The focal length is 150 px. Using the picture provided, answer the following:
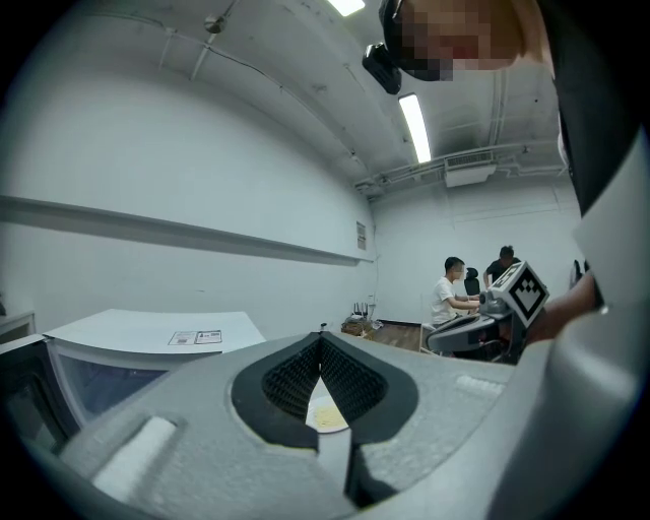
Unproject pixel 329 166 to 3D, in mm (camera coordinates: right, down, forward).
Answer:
(111, -1600, 2425)

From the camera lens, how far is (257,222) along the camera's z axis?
137.1 centimetres

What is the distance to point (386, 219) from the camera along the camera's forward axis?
11.472 feet

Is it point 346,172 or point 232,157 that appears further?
point 346,172

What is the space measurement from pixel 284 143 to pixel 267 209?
39.80 inches

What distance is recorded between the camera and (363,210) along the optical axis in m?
3.31

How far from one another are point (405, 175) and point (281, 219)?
270.6 centimetres

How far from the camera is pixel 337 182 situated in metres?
2.58

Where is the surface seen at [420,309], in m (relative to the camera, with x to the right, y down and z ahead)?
(2.083, 1.090, 2.864)

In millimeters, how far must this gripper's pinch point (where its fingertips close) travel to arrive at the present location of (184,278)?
1391

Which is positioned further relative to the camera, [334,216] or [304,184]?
[334,216]

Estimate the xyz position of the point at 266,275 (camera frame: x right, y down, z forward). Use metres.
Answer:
(-0.595, 0.185, 1.557)

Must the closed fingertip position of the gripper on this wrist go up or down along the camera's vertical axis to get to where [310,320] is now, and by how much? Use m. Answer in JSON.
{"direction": "down", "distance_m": 0.789}

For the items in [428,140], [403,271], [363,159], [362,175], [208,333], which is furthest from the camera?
[403,271]

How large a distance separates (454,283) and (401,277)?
1111 mm

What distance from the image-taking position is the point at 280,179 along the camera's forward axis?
1614 mm

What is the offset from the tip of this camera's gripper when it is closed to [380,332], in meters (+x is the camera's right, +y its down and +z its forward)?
(1.137, 1.439, 2.686)

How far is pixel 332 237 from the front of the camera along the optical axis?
2301 millimetres

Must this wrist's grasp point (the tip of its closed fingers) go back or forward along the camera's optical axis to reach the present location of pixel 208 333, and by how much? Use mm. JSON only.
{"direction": "forward", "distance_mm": 134}

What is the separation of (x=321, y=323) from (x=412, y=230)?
2743mm

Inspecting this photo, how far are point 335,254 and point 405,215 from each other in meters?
2.09

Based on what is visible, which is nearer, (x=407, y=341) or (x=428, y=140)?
(x=428, y=140)

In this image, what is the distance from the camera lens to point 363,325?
249.3cm

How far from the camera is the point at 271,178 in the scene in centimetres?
151.9

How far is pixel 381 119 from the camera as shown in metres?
1.74

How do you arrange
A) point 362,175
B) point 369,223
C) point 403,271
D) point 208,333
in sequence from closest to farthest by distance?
point 208,333 < point 362,175 < point 403,271 < point 369,223

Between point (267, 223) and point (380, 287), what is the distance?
295.1 centimetres
